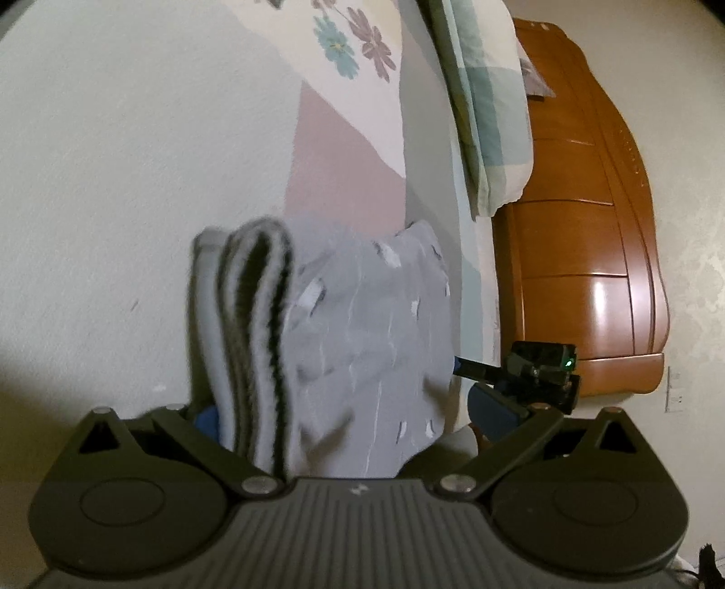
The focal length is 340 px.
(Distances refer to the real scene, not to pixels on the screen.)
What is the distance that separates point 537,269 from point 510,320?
0.182 meters

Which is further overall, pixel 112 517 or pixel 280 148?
pixel 280 148

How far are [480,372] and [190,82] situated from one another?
0.382 m

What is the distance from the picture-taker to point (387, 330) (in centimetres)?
22.1

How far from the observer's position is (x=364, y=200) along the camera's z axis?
25.8 cm

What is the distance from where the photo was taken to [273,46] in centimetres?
16.3

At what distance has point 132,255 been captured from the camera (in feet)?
0.324

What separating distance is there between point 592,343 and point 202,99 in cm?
108.6

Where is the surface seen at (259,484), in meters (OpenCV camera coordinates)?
(-0.020, 0.036, 0.060)

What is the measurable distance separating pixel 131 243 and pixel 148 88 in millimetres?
67

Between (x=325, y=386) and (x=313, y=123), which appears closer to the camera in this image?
(x=325, y=386)

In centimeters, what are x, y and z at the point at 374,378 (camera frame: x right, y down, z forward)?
(1.0, 4.6, 21.0)

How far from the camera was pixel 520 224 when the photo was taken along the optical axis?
0.980m

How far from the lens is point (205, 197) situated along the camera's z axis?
0.128 metres

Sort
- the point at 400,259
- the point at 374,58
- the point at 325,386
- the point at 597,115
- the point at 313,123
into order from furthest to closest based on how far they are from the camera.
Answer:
the point at 597,115, the point at 374,58, the point at 400,259, the point at 313,123, the point at 325,386

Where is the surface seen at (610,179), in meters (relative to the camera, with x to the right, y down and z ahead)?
(0.903, -0.454, 0.906)

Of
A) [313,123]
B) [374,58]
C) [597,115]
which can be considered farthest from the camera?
[597,115]

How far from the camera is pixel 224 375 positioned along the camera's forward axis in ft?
0.346

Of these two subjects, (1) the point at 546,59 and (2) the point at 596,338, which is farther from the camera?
(1) the point at 546,59

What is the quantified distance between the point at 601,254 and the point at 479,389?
1.071 metres

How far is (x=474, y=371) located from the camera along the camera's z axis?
37.3cm

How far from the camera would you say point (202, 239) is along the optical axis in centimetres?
12.4

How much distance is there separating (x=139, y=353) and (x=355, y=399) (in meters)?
0.123
